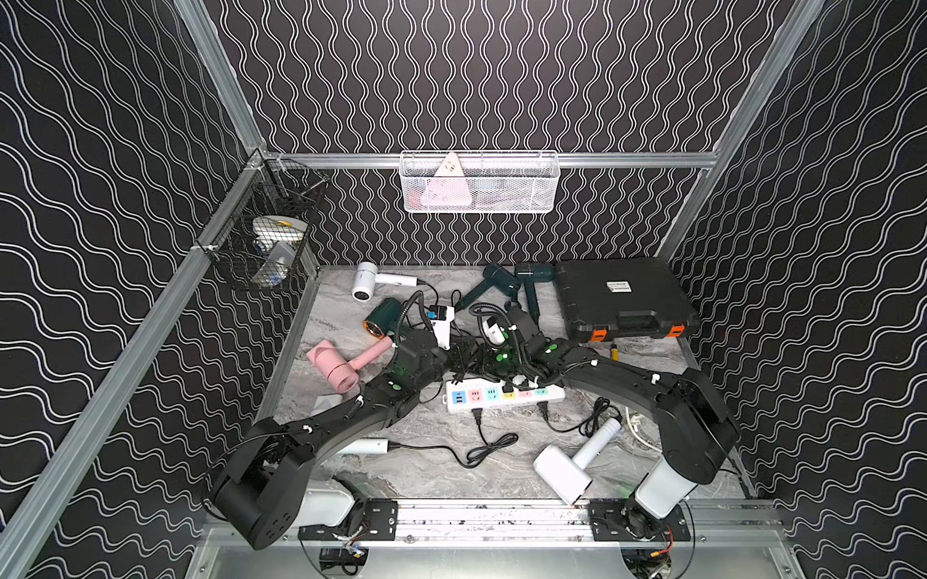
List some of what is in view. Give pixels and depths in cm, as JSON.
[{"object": "black cable front left dryer", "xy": [508, 439], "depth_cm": 84.9}, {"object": "black cable front right dryer", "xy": [587, 426], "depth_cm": 87.7}, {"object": "small white hair dryer", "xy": [367, 274], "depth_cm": 114.3}, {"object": "pink triangle card", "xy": [449, 184], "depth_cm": 93.8}, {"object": "black plastic tool case", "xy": [624, 298], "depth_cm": 107.3}, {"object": "white bottle in mesh basket", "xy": [273, 272], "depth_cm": 84.1}]
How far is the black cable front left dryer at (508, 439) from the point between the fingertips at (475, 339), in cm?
25.1
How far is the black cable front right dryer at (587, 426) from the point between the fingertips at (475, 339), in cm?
35.2
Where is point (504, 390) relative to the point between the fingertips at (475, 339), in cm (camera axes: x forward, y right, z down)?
8.6, 7.6, 13.8
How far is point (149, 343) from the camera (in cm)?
58.4
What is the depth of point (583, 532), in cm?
75.3
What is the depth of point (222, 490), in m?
0.439
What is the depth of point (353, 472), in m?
0.829
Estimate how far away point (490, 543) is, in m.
0.747
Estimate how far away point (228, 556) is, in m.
0.735
